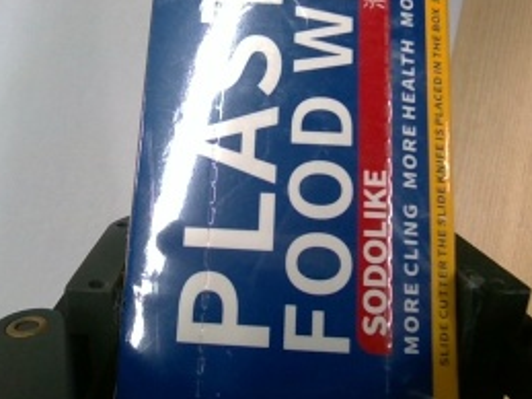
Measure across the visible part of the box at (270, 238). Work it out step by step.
Real size ≈ 5.5 cm
Edges: (130, 238), (452, 238)
Size in the image = 452 - 130 = 322 px
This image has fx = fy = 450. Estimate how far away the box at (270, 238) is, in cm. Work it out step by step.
Distance = focal length × real size / size in the image = 450 × 5.5 / 322 = 7.7 cm
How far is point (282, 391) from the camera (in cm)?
7.1
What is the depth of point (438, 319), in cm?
7.3
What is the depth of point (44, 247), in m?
0.182
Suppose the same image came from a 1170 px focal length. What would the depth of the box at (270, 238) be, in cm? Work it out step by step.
Distance = focal length × real size / size in the image = 1170 × 5.5 / 322 = 20.0 cm
